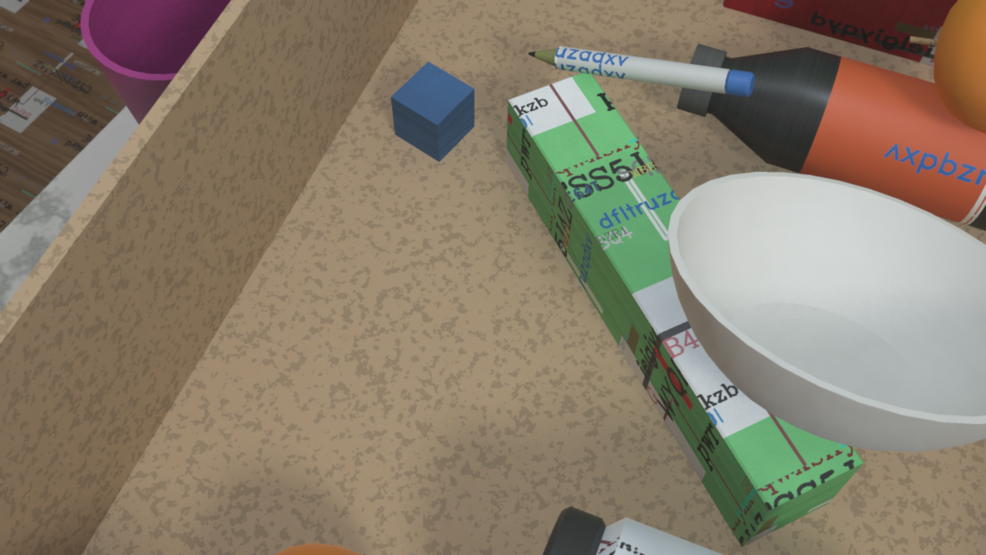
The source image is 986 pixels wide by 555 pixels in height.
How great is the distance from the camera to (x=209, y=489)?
39.3 centimetres

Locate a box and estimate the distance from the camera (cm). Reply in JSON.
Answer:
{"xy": [644, 312], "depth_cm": 38.5}

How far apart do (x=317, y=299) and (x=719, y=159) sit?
0.633 ft

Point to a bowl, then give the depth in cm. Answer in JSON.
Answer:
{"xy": [836, 307], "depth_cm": 38.9}

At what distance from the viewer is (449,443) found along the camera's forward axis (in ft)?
1.32

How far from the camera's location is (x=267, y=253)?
44.7 cm

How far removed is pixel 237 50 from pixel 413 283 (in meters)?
0.12

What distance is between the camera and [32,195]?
4.747ft

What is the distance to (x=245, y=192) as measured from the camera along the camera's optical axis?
410mm

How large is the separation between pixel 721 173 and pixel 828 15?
103 mm

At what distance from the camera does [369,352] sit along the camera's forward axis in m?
0.42

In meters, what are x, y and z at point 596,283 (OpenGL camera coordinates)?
(0.042, -0.002, -0.421)

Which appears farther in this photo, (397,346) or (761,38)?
(761,38)

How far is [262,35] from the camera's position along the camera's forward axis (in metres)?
0.38

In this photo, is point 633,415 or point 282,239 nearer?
point 633,415

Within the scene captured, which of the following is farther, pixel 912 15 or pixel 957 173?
pixel 912 15

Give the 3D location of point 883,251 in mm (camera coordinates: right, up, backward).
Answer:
(147, 10, -390)

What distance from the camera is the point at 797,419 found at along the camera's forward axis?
310 mm

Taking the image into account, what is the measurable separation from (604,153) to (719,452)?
0.424 feet
